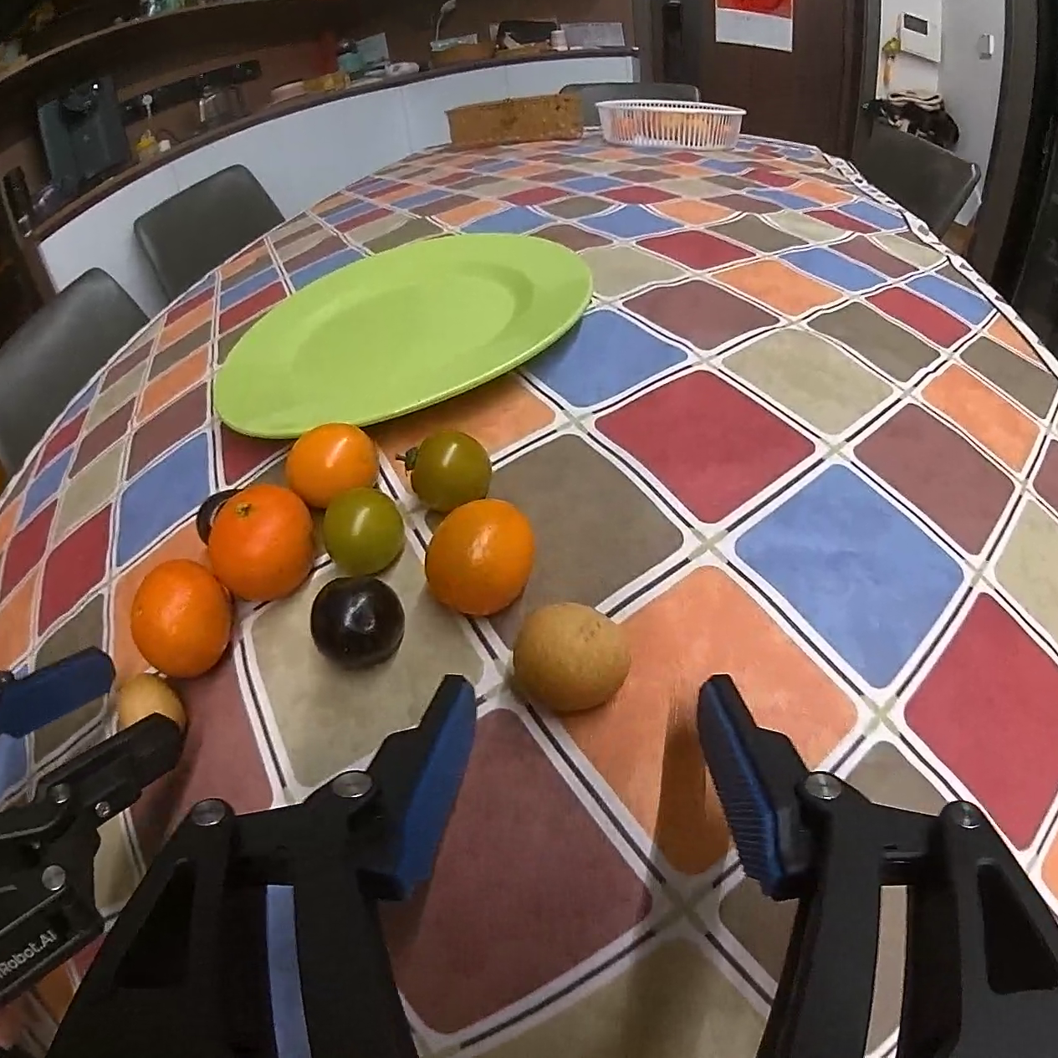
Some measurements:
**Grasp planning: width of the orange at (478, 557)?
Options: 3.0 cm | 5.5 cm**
3.0 cm

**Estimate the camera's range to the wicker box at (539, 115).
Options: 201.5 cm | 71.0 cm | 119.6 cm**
71.0 cm

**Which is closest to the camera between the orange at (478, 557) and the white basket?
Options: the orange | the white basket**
the orange

